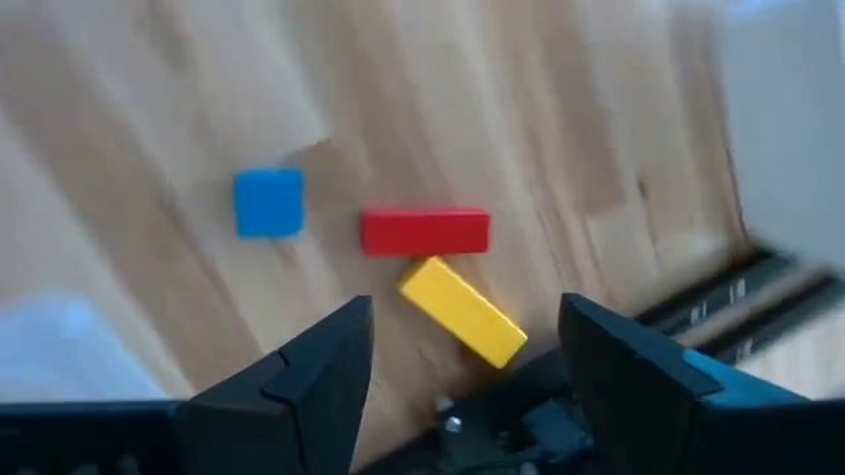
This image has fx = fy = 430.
Hey, can you tell whether the small blue cube located at (268, 189) is left or right of the gripper in this picture?
=> left
To reach the red block located at (446, 230), which way would the small blue cube located at (268, 189) need to slide across the image, right or left?
=> right
So if the arm pushes the gripper 5 cm forward, do the fingertips end up past the small blue cube located at (268, 189) or not? True or false?
=> false
Can you tell me whether moving the gripper 30 cm forward would leave its fingertips short of the red block located at (446, 230)? True or false?
=> false
